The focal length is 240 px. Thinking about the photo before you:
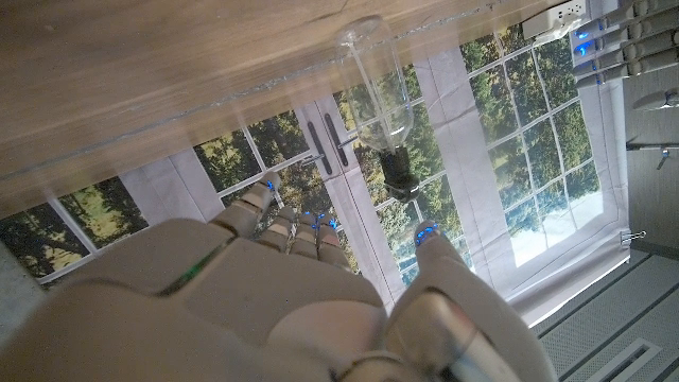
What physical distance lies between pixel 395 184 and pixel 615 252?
45.26 inches

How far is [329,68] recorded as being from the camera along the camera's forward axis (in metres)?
0.333

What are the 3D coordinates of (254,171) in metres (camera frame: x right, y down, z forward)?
(-0.206, -0.060, 0.547)

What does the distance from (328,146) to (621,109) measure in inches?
39.05

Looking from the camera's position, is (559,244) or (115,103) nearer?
(115,103)

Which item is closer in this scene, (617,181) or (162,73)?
(162,73)

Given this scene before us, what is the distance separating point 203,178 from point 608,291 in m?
2.431

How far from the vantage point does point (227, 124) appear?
0.430 meters

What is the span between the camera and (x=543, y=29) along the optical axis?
0.670 metres

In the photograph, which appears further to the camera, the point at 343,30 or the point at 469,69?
the point at 469,69

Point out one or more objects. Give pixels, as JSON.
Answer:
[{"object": "spray bottle", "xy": [381, 98]}]

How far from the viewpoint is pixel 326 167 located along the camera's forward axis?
58.5 cm

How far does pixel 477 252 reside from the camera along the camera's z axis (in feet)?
2.418

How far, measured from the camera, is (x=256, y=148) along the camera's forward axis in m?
0.539

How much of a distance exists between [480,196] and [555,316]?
4.486ft

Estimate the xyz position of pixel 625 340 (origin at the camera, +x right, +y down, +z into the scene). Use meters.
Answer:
(1.562, 0.720, 1.320)

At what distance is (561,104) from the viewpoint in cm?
74.3

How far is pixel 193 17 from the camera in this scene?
0.129 m
